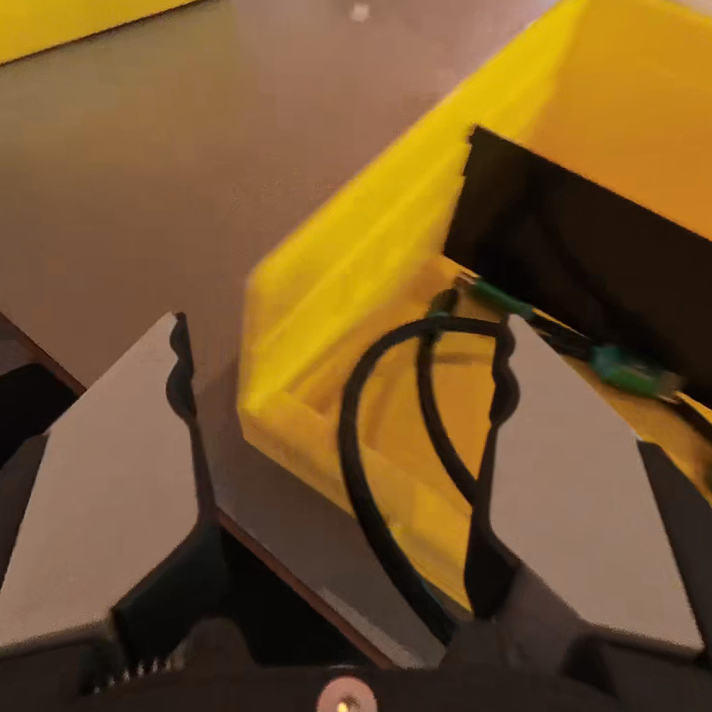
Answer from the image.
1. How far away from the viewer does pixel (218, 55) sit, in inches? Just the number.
14.7
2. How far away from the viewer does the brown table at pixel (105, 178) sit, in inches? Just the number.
11.4
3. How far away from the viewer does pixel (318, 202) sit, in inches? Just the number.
11.9
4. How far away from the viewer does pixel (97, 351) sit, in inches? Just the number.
9.1
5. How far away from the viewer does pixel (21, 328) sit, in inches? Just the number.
9.1
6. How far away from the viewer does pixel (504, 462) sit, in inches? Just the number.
3.3
